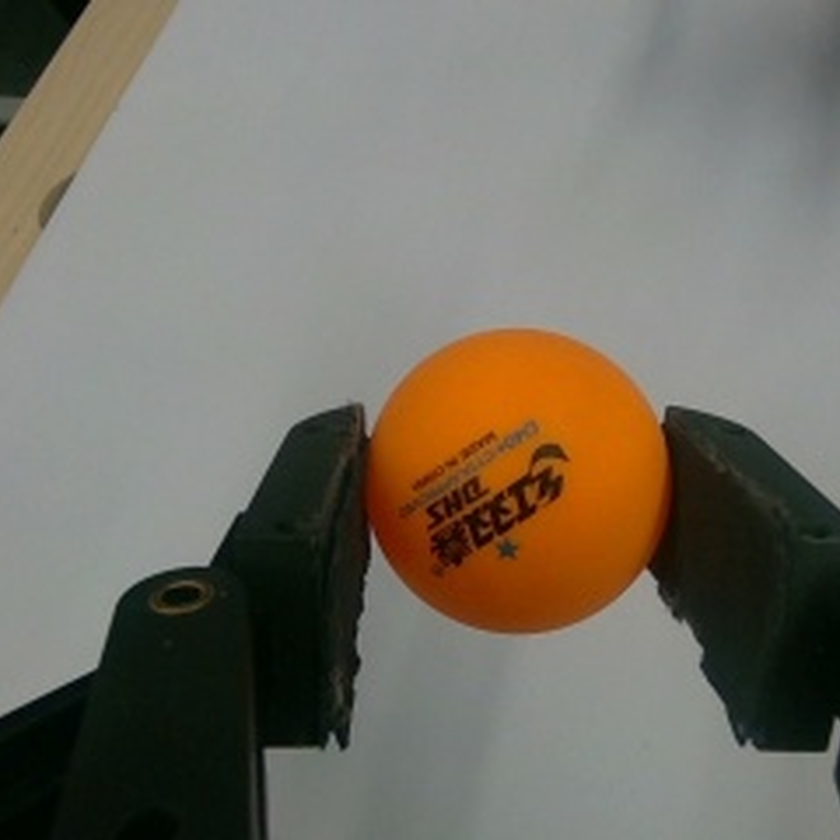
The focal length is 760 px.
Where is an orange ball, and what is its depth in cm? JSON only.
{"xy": [516, 463], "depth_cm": 7.7}
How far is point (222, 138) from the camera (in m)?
0.400
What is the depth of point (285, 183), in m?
0.377
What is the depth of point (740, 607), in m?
0.074
